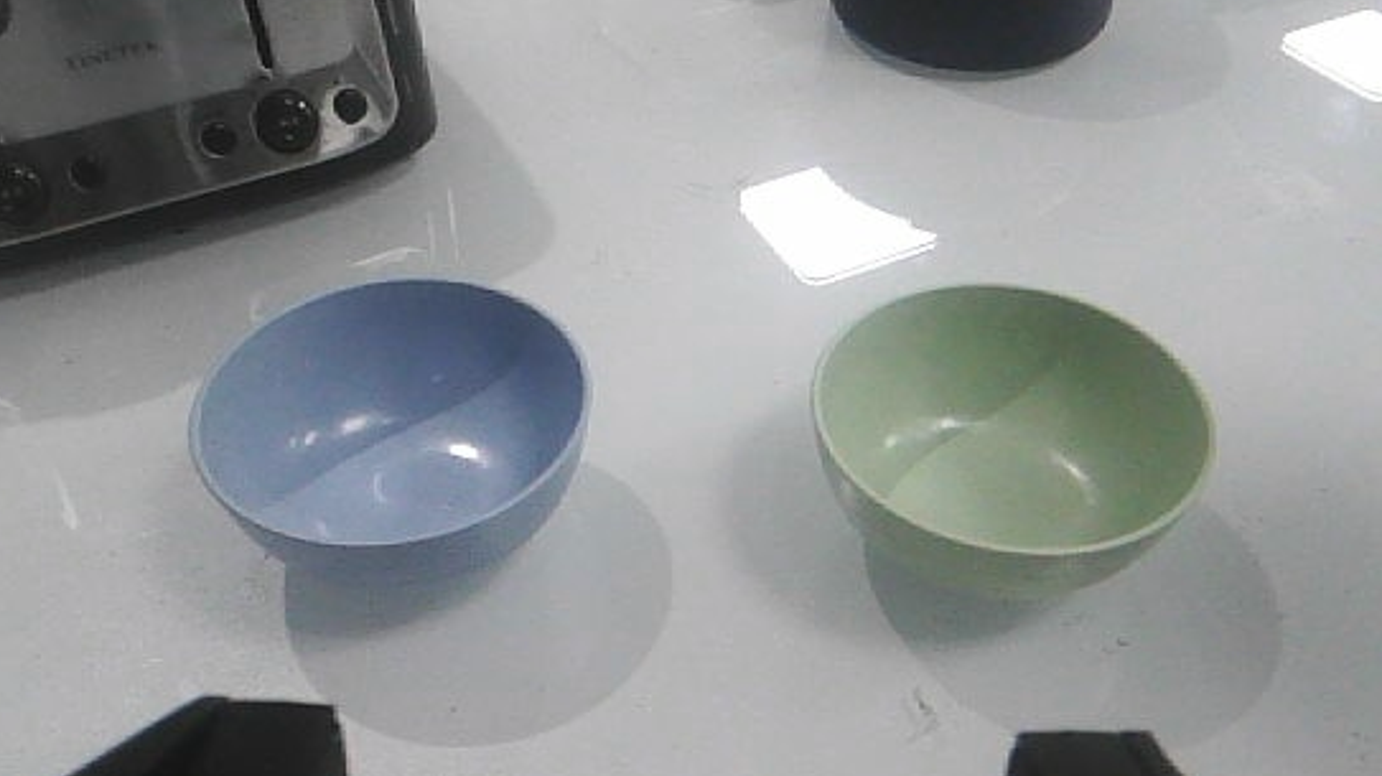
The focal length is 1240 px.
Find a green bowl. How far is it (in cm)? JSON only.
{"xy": [1011, 441], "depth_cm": 48.6}
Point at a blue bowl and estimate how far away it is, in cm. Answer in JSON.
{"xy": [390, 436], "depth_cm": 48.5}
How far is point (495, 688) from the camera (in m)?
0.42
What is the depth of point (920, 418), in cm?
48.5
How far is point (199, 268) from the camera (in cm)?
57.2
